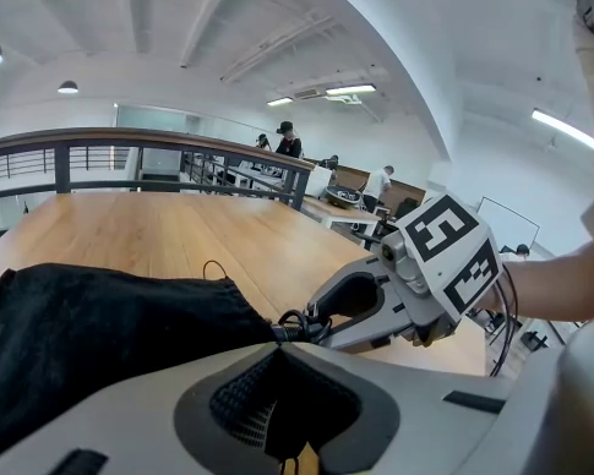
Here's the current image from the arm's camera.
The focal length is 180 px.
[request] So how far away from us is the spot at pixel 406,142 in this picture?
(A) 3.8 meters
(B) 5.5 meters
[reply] (A)
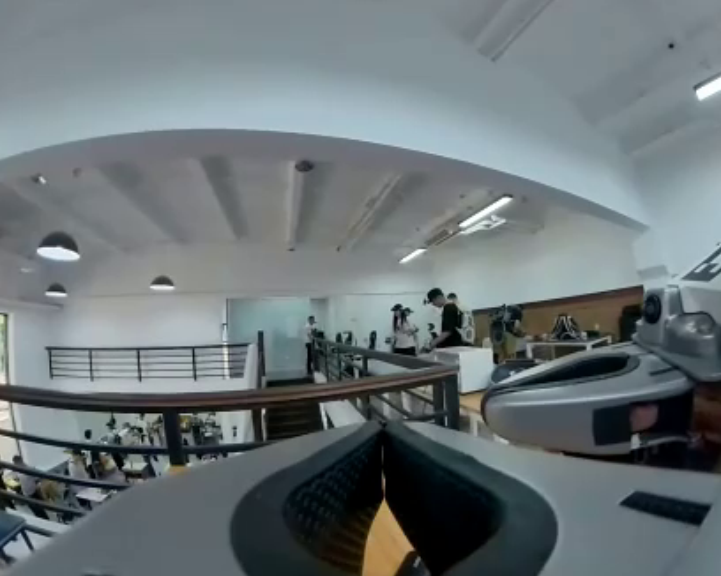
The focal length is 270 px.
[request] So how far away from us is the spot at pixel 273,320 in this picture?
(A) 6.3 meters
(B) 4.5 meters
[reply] (A)
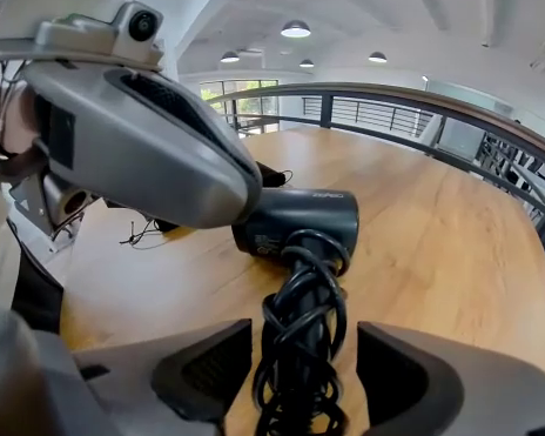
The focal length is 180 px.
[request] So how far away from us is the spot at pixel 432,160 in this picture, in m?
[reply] 0.5 meters
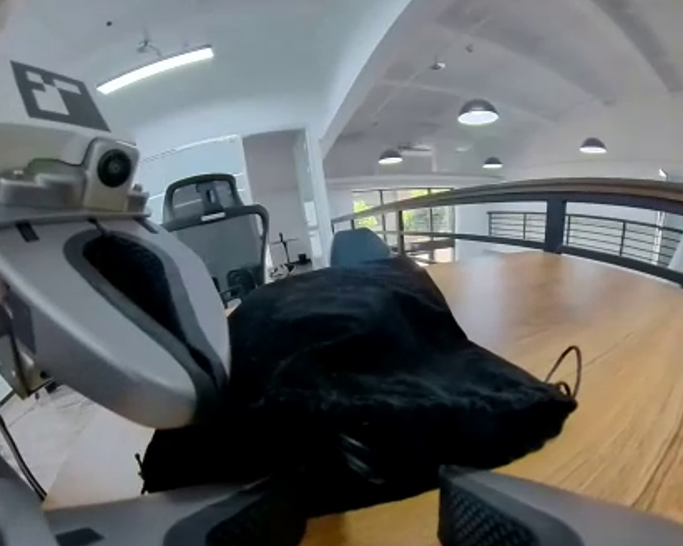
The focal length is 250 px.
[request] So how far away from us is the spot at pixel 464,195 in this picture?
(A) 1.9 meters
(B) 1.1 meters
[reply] (B)
